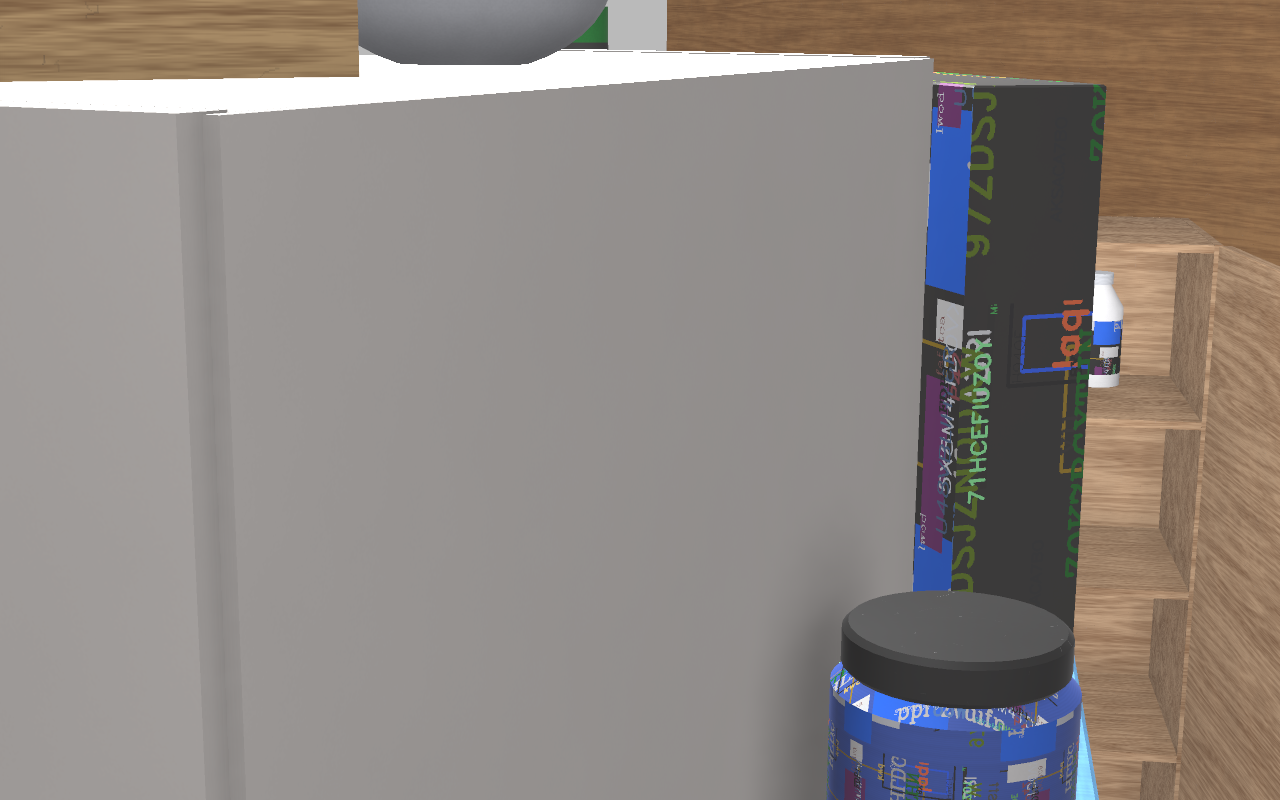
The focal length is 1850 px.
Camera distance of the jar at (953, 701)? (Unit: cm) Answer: 55.6
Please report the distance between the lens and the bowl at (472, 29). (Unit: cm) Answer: 52.5
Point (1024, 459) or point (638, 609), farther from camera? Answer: point (1024, 459)
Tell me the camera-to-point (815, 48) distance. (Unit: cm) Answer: 567.5
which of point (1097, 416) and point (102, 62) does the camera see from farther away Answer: point (1097, 416)
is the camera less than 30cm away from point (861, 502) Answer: no
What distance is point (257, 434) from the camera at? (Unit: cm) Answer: 31.9
